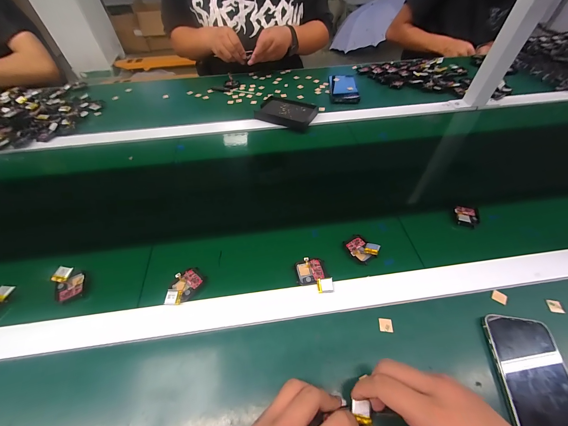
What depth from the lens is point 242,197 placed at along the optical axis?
3.906ft

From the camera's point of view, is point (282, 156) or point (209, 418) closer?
point (209, 418)

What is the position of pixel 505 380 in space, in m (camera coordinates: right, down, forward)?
(0.243, 0.183, 0.269)

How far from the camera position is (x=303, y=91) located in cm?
73.0

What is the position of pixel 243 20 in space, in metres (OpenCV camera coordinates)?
(-0.129, -0.617, 0.790)

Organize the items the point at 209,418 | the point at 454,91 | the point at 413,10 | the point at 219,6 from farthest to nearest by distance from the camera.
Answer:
the point at 413,10
the point at 219,6
the point at 454,91
the point at 209,418

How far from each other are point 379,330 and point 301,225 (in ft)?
2.97

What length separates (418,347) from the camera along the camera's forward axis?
0.29 metres

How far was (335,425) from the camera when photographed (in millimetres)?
203

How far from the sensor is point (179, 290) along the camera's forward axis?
333 mm

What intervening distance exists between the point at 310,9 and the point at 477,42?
809mm

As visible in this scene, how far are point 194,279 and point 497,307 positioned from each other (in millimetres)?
410

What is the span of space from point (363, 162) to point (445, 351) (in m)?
0.83

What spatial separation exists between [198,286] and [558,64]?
1146 mm

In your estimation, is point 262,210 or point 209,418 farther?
point 262,210

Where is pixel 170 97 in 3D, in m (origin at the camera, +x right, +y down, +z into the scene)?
(-0.330, -0.337, 0.716)

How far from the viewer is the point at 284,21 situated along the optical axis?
0.81 m

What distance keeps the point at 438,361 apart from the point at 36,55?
1.25 meters

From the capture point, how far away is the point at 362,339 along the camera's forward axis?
1.007ft

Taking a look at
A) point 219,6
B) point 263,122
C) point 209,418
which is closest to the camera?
point 209,418

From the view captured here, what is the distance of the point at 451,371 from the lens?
0.28m

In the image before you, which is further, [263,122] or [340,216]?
[340,216]

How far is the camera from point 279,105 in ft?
2.06
